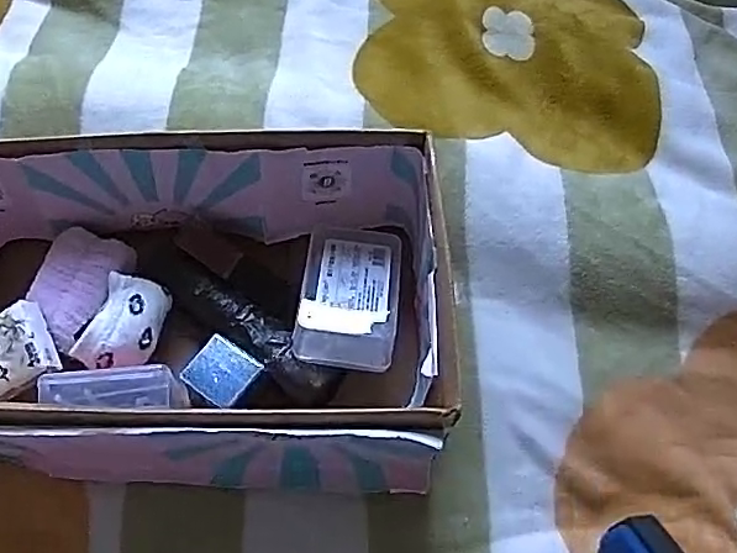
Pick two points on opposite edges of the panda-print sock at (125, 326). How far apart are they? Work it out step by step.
Real size ≈ 5.9 cm
Opposite edges: (105, 366), (149, 279)
Size in pixels = √((149 − 105)² + (366 − 279)²) = 97 px
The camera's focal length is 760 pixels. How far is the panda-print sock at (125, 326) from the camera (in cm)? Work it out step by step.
Distance from the camera = focal length × real size ÷ size in pixels = 760 × 5.9 ÷ 97 = 46.2 cm
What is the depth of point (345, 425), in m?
0.350
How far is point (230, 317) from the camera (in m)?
0.457
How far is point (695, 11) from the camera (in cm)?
57.1
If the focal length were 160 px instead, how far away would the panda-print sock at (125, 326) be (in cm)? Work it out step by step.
Distance from the camera = focal length × real size ÷ size in pixels = 160 × 5.9 ÷ 97 = 9.7 cm
